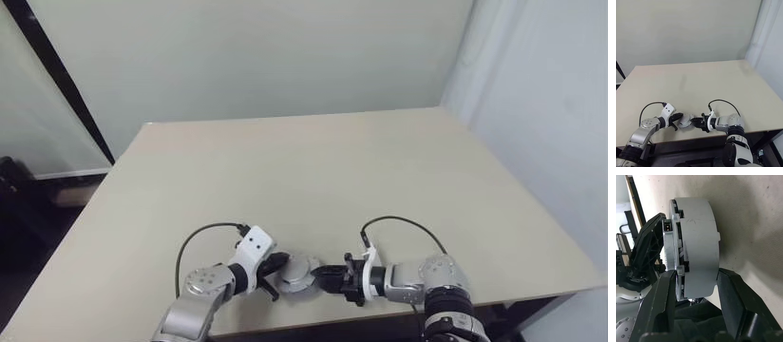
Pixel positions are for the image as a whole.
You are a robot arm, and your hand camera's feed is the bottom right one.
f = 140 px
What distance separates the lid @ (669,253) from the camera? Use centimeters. ~10.2 centimeters
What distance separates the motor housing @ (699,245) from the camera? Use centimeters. ~8.9 centimeters
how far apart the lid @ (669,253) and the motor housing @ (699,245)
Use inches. ~1.0 inches
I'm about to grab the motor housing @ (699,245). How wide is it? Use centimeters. ~3.9 centimeters
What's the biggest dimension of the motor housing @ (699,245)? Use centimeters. ~7.8 centimeters
